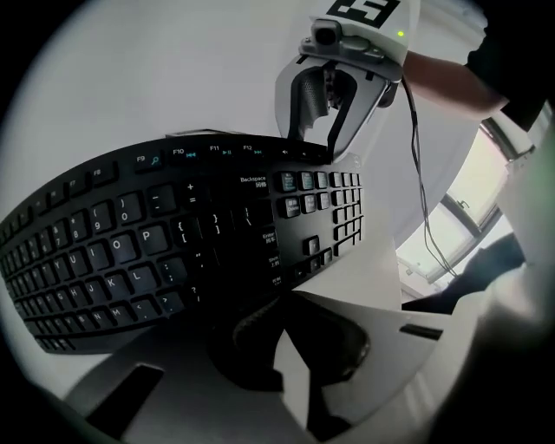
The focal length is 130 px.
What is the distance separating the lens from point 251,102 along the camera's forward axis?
44.5 centimetres

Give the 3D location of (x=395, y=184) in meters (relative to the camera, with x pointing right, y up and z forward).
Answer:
(0.724, 0.245, 0.630)

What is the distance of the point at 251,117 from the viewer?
49.5 centimetres

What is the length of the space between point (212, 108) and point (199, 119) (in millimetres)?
63

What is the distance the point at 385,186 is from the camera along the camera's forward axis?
65.2 cm

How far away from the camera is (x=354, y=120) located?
83mm

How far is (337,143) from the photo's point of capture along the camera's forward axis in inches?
3.76

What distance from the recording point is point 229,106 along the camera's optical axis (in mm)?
378

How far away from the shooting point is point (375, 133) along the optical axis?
477 millimetres

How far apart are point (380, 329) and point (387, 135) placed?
83.0 cm

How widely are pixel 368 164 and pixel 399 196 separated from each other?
33.4 centimetres

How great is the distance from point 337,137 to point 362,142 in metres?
0.654

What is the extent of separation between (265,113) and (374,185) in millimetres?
729

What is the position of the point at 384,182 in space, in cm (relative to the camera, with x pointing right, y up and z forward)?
(63.9, 24.9, 64.3)

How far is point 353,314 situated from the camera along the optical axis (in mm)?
58

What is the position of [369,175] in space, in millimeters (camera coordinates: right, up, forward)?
(524, 277, 637)

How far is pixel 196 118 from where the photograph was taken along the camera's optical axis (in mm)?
314
